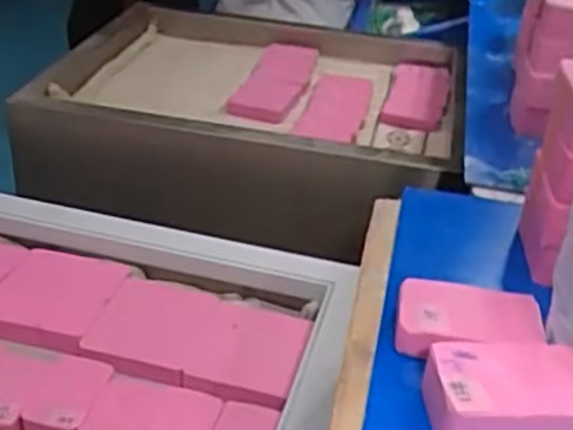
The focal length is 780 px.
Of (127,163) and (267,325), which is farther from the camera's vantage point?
(127,163)

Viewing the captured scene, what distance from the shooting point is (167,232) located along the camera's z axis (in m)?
0.755

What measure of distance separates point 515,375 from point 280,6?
1.018 m

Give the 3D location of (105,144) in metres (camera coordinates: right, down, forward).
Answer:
(-0.200, -0.078, 0.860)

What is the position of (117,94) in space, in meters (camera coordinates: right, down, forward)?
(-0.225, -0.161, 1.043)

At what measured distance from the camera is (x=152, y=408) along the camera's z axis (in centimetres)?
57.8

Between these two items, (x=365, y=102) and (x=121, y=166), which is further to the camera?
(x=365, y=102)

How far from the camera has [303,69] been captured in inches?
39.89

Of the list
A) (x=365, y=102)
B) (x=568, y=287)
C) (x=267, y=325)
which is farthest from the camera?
(x=365, y=102)

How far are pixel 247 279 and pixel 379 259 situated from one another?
10.76 inches

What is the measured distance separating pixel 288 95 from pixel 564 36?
402 millimetres

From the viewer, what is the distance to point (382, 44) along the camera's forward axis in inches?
43.78

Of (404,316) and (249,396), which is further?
(249,396)

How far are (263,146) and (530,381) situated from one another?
506mm

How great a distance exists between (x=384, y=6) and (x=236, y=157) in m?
0.669

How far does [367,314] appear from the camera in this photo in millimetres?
418

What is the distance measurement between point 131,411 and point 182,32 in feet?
2.339

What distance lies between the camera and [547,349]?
36.2cm

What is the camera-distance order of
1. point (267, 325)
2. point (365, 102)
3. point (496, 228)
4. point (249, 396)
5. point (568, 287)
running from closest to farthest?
point (568, 287) → point (496, 228) → point (249, 396) → point (267, 325) → point (365, 102)

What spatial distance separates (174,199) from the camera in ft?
2.951

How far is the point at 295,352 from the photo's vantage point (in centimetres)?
65.7

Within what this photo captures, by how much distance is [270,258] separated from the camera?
736 mm

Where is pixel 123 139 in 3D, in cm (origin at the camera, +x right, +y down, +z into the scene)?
(-17.7, -8.1, 84.6)
